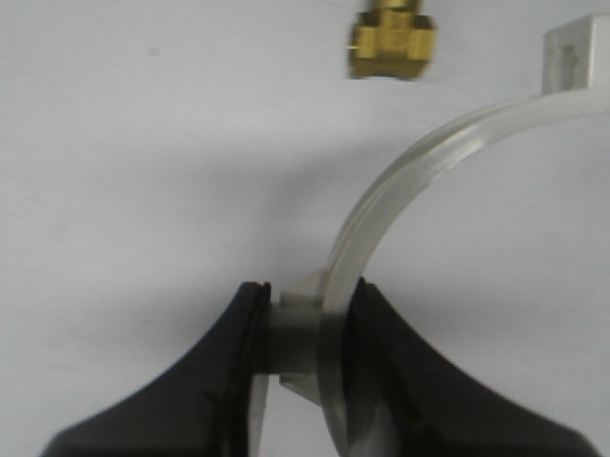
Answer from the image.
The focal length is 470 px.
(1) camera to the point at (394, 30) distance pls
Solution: approx. 0.207 metres
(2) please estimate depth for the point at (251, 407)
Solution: approx. 0.088 metres
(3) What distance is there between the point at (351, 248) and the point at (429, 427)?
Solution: approx. 0.051 metres
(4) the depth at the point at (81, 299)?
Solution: approx. 0.215 metres
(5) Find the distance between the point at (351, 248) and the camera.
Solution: approx. 0.109 metres
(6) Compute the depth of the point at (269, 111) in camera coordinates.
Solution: approx. 0.224 metres
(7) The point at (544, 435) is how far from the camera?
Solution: approx. 0.062 metres
